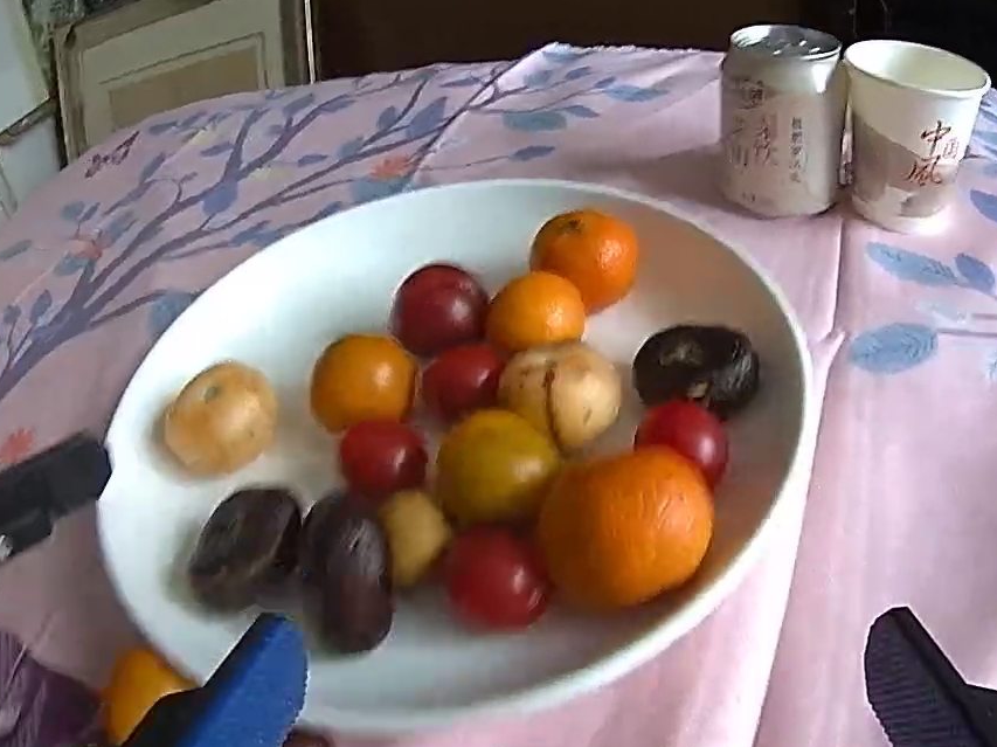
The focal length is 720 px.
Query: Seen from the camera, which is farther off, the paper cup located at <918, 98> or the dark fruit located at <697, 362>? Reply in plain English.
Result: Of the paper cup located at <918, 98> and the dark fruit located at <697, 362>, the one with the larger depth is the paper cup.
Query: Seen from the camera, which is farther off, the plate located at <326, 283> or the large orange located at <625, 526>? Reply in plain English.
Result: Of the plate located at <326, 283> and the large orange located at <625, 526>, the one with the larger depth is the plate.
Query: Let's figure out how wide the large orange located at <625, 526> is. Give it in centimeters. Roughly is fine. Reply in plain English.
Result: A grasp on the large orange located at <625, 526> requires a jaw opening of about 5 centimeters.
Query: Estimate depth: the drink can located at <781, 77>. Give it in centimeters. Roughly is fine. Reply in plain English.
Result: Measured from the camera, the drink can located at <781, 77> is 30 centimeters away.
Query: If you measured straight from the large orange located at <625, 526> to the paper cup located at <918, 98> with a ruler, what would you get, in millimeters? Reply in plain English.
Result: The large orange located at <625, 526> and the paper cup located at <918, 98> sit about 240 millimeters from each other.
